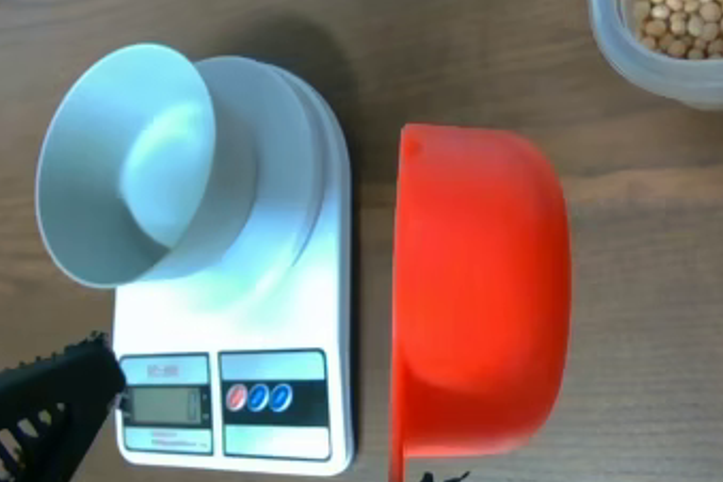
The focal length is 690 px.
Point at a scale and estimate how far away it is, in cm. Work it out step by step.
Pixel: (229, 329)
Edge pixels: (230, 58), (234, 470)
Size in the image = √((234 - 230)² + (470 - 58)²) = 412 px
Actual size ≈ 21.6 cm
Distance = focal length × actual size / size in the image = 690 × 21.6 / 412 = 36.2 cm
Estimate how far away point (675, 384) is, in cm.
28.4
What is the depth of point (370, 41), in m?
0.37
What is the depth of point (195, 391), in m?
0.37
